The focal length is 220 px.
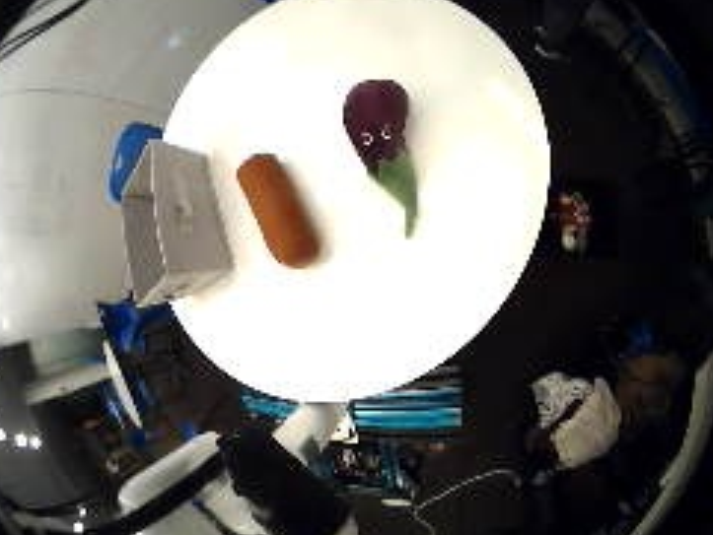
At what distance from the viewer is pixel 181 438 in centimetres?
228.7

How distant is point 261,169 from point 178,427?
420.8 cm

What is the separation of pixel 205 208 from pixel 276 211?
0.243 metres

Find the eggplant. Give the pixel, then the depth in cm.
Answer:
(380, 137), 26.3 cm

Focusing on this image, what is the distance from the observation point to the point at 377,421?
0.420m

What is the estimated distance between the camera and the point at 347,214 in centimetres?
34.8

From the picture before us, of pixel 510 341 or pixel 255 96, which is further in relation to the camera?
pixel 510 341

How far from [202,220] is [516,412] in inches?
52.59

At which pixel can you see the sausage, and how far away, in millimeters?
[279, 208], 311 millimeters

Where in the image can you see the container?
(176, 223)

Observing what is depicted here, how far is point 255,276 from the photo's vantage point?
1.396 feet

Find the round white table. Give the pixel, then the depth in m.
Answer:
(350, 347), 0.363 m

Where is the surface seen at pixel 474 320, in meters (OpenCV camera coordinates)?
(0.169, 0.073, 0.293)

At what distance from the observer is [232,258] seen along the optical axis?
0.445 m

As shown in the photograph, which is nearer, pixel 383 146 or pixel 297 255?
pixel 383 146

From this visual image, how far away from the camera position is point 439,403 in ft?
1.243

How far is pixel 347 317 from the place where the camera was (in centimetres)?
36.2

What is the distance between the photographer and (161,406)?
229.0 cm

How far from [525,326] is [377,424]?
2.210 feet

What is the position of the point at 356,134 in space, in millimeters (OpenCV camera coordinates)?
(3, -178, 274)
